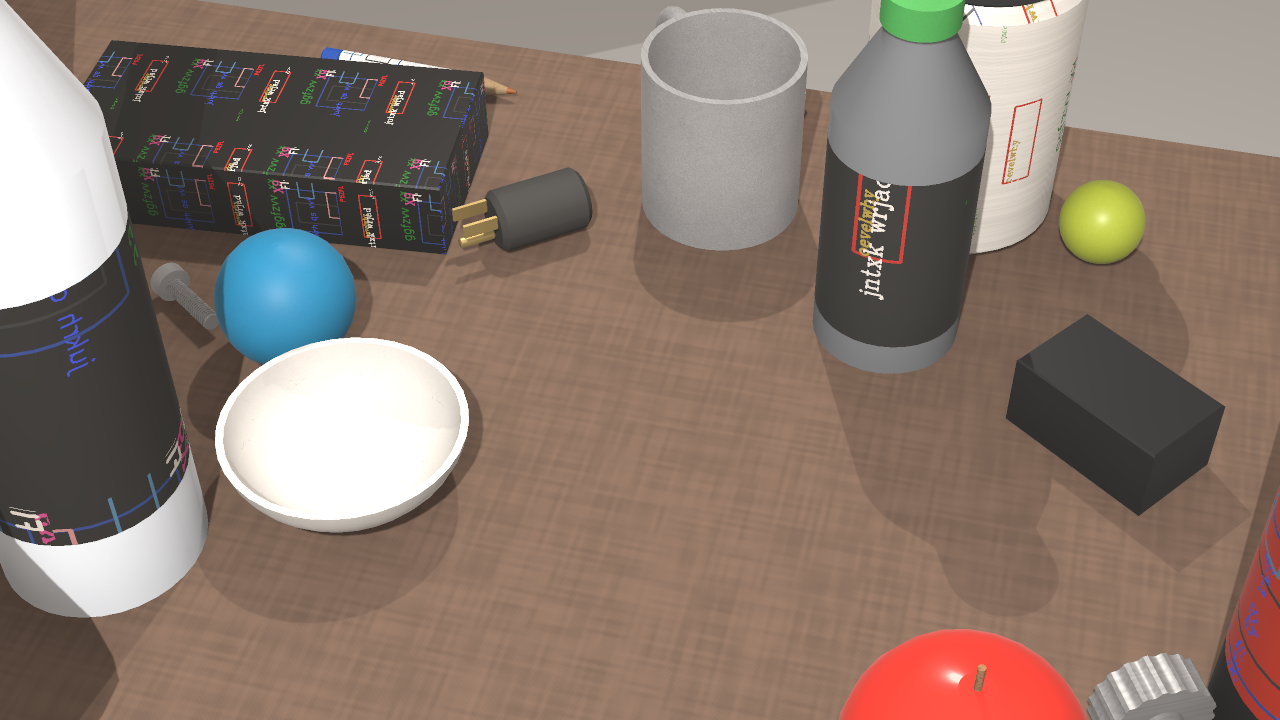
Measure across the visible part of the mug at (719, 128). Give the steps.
Actual size ≈ 6.9 cm
Endpoints: (641, 126), (802, 132)
Size in the image = √((802 - 641)² + (132 - 126)²) = 161 px
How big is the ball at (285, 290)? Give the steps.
Actual size ≈ 5.5 cm
Endpoints: (216, 313), (349, 269)
Size in the image = √((349 - 216)² + (313 - 269)²) = 140 px
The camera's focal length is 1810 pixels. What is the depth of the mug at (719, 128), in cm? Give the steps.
Depth = focal length · actual size / size in the image = 1810 · 6.9 / 161 = 77.6 cm
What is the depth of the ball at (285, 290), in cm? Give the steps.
Depth = focal length · actual size / size in the image = 1810 · 5.5 / 140 = 71.1 cm
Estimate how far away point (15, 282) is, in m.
0.545
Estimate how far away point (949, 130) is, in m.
0.662
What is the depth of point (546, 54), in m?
0.906
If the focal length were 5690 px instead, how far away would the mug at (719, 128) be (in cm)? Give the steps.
Depth = focal length · actual size / size in the image = 5690 · 6.9 / 161 = 243.9 cm
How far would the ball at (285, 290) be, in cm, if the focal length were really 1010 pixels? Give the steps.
Depth = focal length · actual size / size in the image = 1010 · 5.5 / 140 = 39.7 cm
